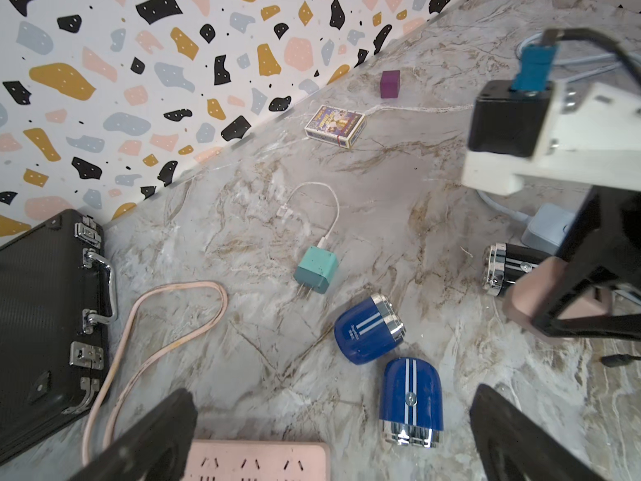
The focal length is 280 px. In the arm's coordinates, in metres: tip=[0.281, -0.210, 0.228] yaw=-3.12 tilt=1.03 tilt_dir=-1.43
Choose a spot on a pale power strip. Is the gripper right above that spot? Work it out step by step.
Pale power strip: pixel (219, 461)
Going straight down, the gripper lands at: (374, 417)
Error right in the image ≈ -0.147 m
Error up in the image ≈ -0.034 m
Image right, in the arm's axes = (cos(yaw), sin(yaw)) = (cos(-3.12), sin(-3.12)) = (-1.000, -0.022)
Image up, in the arm's axes = (-sin(yaw), cos(yaw)) = (0.022, -1.000)
Move = error right × image right + error up × image up = -0.147 × (-1.000, -0.022) + (-0.034) × (0.022, -1.000) = (0.146, 0.037) m
New position = tip + move = (0.281, -0.210) + (0.146, 0.037) = (0.427, -0.173) m
Distance to move = √(0.146² + 0.037²) = 0.151 m
Lined up (within 0.02 m)? 0.151 ≥ 0.02, so no
